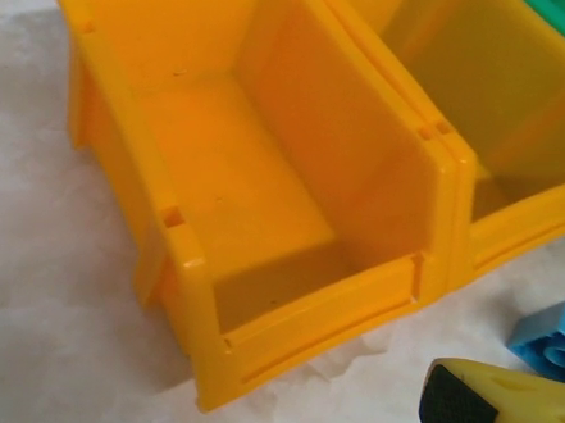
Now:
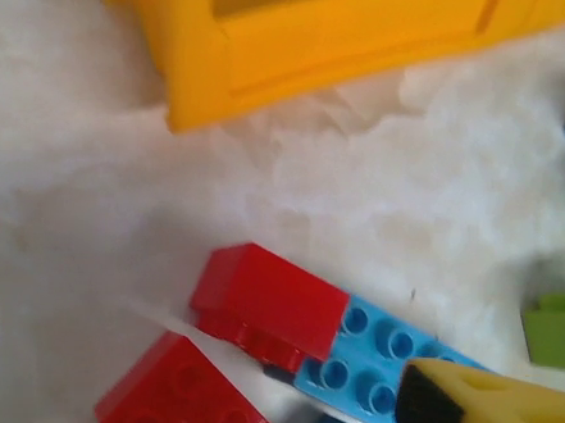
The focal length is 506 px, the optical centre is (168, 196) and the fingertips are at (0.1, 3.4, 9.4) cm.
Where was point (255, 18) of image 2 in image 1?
[248, 329]
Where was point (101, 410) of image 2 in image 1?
out of view
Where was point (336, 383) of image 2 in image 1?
out of view
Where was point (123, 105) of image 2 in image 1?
[154, 385]
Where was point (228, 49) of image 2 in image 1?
[235, 353]
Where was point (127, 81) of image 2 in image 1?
[155, 364]
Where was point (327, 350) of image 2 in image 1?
out of view
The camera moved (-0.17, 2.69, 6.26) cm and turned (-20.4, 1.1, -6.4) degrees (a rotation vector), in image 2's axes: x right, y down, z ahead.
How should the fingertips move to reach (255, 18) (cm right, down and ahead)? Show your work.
In image 1: (248, 329)
Lens distortion: small
Corrected for the turn = (248, 329) rotated by (20.4, -1.1, 6.4) degrees = (231, 153)
Disparity in y = 153 - 18 = 135 px
Pixels from centre = 153 - 196 = -43 px
Depth = (focal length · move down - pixels from centre · move ahead) / disparity = (506 · 2.69 - (-43) · 6.26) / 135 = (1361.14 - (-269.18)) / 135 = 1630.32 / 135 = 12.1 cm
Right of the camera = (x - centre x) · depth / focal length = (255 - 168) · 12.1 / 506 = 2.1 cm
Down from the camera = (y - centre y) · depth / focal length = (18 - 196) · 12.1 / 506 = -4.3 cm
From the fingertips = (right, down, depth) - fingertips = (2.1, -4.3, 12.1) - (0.1, 3.4, 9.4) = (2.0, -7.7, 2.7) cm
Between the fingers? no
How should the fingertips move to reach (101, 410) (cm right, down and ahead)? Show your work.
In image 1: out of view, so can't triangulate
Depth by eye ≈ 13.4 cm
Right of the camera = (x - centre x) · depth / focal length = (101 - 168) · 13.4 / 506 = -1.8 cm
Down from the camera = (y - centre y) · depth / focal length = (410 - 196) · 13.4 / 506 = 5.7 cm
From the fingertips = (right, down, depth) - fingertips = (-1.8, 5.7, 13.4) - (0.1, 3.4, 9.4) = (-1.9, 2.3, 4.0) cm
Between the fingers? no
